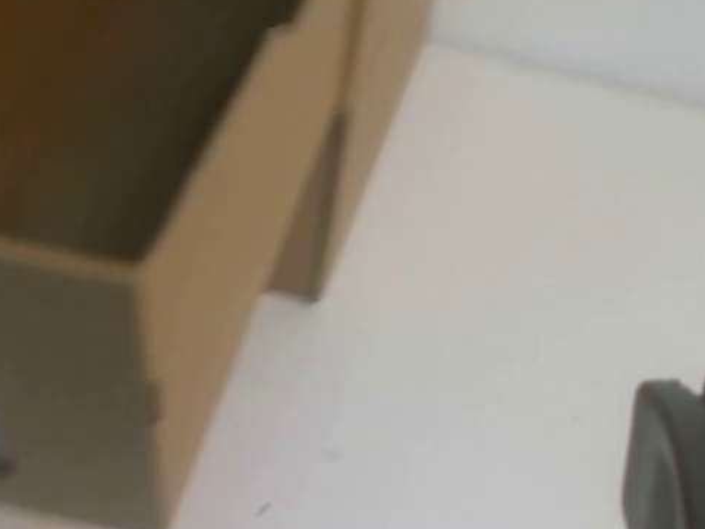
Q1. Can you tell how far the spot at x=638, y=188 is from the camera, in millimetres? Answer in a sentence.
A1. The camera is separated from the spot at x=638, y=188 by 678 millimetres.

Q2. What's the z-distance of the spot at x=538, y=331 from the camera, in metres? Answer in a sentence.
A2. From the viewpoint of this photo, the spot at x=538, y=331 is 0.559 metres away.

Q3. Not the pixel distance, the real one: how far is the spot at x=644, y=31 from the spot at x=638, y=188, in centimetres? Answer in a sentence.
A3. The vector from the spot at x=644, y=31 to the spot at x=638, y=188 has a length of 14.4 centimetres.

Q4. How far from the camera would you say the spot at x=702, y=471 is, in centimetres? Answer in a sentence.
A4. The distance between the lens and the spot at x=702, y=471 is 8.9 centimetres.

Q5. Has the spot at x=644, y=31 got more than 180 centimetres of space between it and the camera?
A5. No

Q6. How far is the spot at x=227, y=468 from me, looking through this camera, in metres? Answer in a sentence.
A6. The camera is separated from the spot at x=227, y=468 by 0.466 metres.

